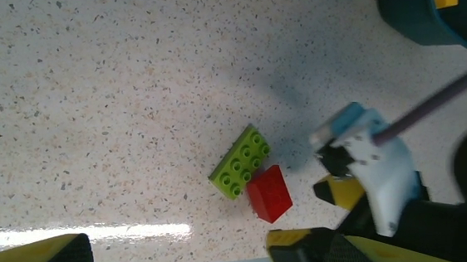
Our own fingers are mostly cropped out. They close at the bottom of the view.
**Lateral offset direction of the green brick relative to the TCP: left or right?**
right

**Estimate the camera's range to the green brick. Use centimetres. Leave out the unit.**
29.1

